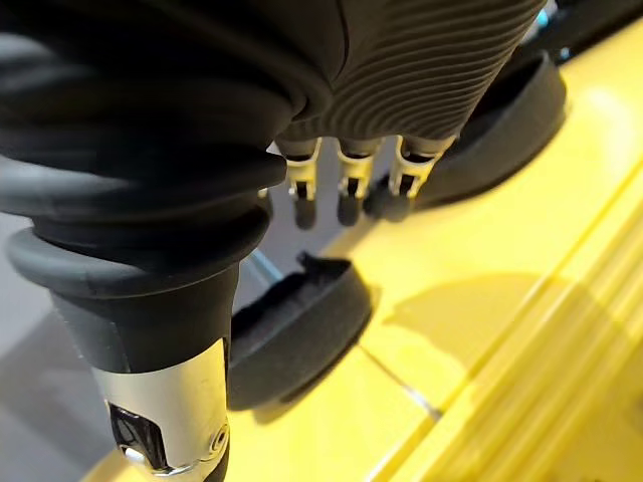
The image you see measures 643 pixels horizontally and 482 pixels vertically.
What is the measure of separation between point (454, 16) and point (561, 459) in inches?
7.21

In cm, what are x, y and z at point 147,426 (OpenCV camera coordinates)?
(-3.9, 4.1, 7.2)

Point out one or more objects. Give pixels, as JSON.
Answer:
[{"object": "housing", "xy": [296, 337]}]

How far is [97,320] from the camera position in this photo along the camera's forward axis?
60 millimetres

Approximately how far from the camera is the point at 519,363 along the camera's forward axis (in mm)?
144

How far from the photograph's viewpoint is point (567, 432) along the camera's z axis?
0.14 m

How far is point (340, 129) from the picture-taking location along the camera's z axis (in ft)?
0.31

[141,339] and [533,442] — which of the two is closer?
[141,339]

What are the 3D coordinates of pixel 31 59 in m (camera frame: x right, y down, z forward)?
(-0.036, -0.025, 0.039)

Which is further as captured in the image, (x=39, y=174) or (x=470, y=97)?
(x=470, y=97)

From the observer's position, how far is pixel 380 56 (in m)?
0.07

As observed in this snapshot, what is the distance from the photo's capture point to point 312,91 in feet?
0.21

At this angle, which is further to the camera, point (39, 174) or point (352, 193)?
point (352, 193)

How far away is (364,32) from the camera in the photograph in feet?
0.20

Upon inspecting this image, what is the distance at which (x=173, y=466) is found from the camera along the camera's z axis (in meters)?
0.08

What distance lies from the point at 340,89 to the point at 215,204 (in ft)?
0.15

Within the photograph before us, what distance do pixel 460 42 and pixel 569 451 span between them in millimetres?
178

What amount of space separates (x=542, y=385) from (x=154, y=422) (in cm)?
16.5
